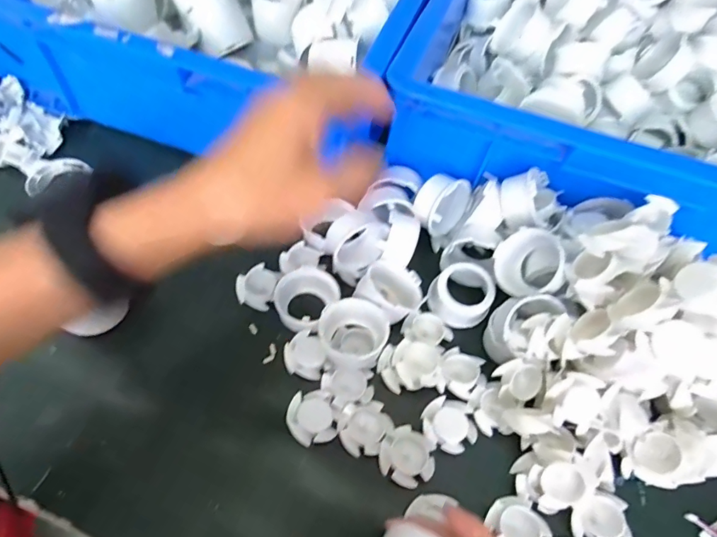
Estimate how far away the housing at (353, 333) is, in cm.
35.7
